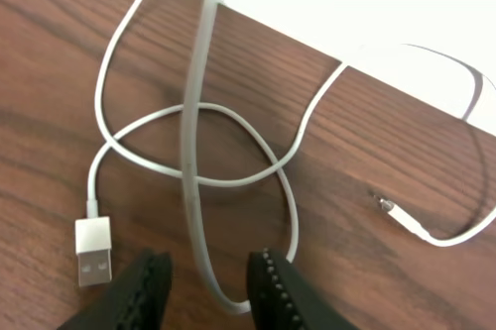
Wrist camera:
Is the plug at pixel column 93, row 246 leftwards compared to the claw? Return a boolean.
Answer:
True
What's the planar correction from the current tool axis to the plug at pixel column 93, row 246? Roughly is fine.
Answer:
5 cm left / 2 cm down.
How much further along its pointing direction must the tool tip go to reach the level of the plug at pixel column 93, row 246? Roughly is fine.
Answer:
3 cm.
